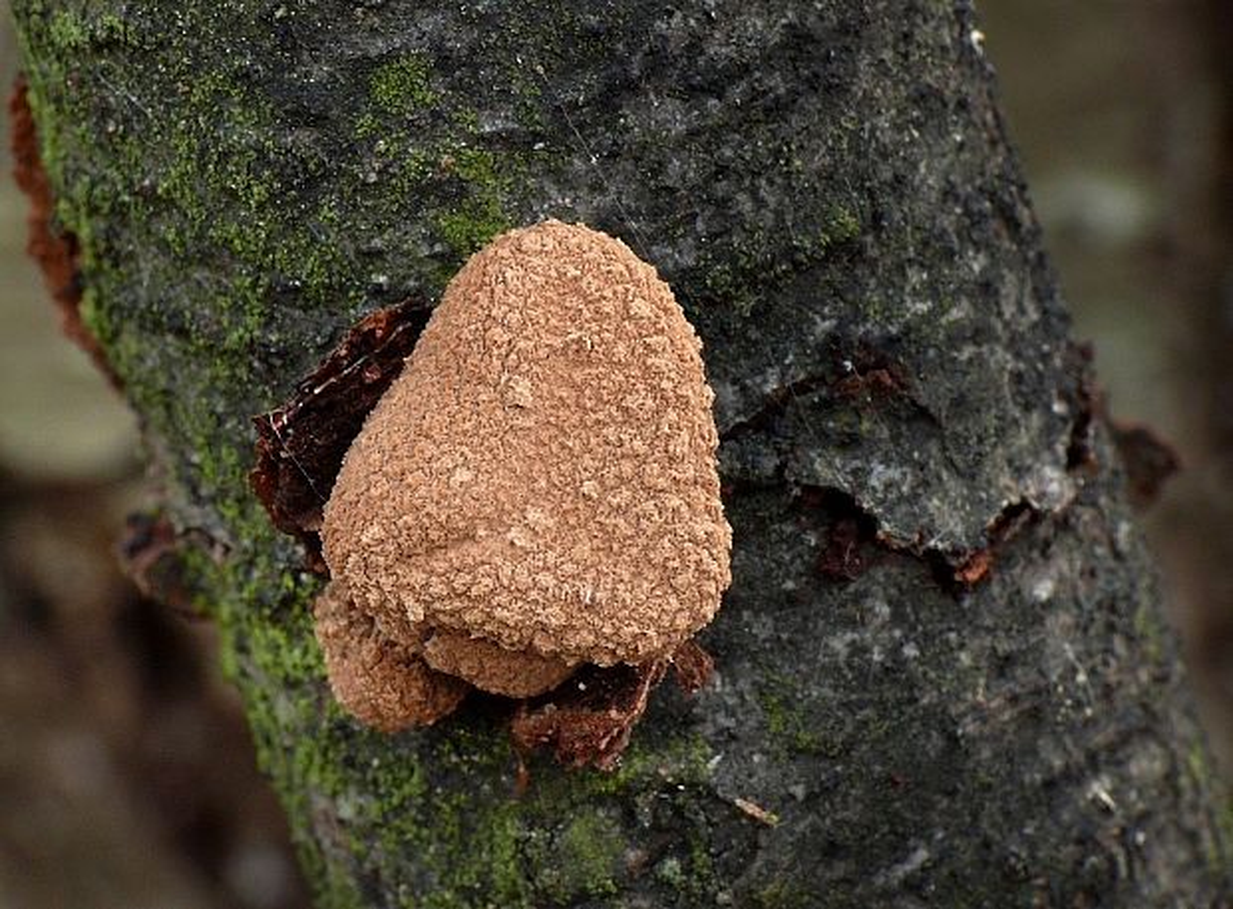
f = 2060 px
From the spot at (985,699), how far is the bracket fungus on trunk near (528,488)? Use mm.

Roughly 21 mm.

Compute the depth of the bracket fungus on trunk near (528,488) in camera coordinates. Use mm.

Roughly 63 mm.

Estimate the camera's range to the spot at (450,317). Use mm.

Roughly 65 mm.

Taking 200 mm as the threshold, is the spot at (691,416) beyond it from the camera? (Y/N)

N.

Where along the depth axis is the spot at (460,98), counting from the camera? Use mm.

Roughly 66 mm.

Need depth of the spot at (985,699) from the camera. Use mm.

Roughly 74 mm.

